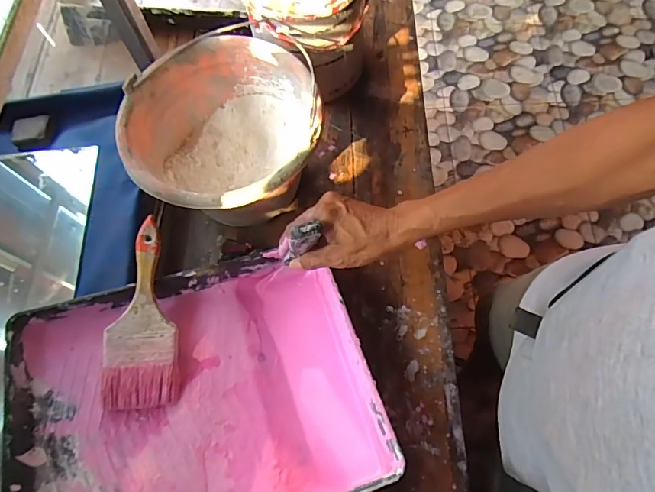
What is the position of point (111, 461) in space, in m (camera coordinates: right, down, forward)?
(-0.218, 0.217, 0.441)

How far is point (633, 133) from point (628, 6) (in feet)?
6.717

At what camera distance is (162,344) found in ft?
1.574

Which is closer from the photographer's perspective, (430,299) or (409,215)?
(409,215)

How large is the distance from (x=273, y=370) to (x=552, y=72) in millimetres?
1707

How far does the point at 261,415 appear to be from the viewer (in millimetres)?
485

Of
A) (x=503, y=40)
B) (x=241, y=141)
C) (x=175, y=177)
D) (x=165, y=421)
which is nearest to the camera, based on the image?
(x=165, y=421)

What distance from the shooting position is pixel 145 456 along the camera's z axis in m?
0.447

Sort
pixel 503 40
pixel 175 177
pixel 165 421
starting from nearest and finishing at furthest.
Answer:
pixel 165 421, pixel 175 177, pixel 503 40

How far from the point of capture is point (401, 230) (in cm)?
41.5

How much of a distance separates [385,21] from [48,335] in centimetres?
72.3

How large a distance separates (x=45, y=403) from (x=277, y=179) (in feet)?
1.117

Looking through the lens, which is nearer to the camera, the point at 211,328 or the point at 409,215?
the point at 409,215

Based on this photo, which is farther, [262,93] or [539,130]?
[539,130]

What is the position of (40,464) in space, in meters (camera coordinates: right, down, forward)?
(-0.282, 0.215, 0.430)

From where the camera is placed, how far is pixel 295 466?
464 millimetres

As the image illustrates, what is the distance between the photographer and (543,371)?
0.355 m

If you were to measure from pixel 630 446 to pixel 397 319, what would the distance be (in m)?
0.335

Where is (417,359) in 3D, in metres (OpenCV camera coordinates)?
(0.116, 0.146, 0.562)

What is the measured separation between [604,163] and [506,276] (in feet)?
3.630

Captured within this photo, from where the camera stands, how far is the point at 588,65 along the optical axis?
1.695 m

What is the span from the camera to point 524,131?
1.583 m

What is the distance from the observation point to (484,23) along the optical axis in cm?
180.9
